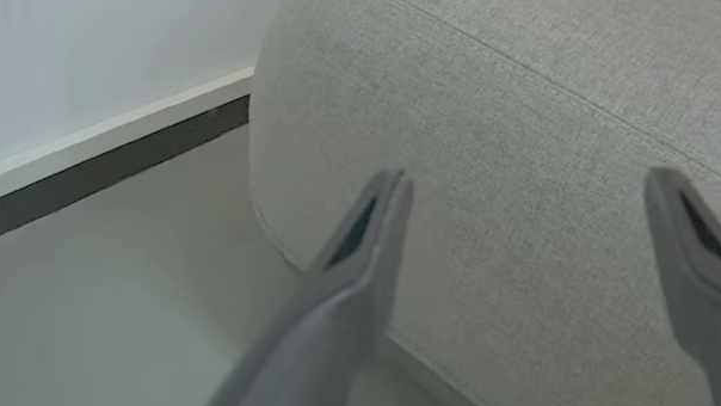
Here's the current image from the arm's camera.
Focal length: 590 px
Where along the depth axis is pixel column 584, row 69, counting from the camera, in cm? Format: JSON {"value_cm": 27.6}
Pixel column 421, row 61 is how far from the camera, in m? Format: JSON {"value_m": 0.311}
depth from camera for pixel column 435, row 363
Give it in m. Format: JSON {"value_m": 0.390}
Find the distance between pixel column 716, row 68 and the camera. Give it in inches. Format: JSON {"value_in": 10.4}
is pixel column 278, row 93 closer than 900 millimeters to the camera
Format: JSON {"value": true}
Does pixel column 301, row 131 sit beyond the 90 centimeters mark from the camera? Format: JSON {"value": false}
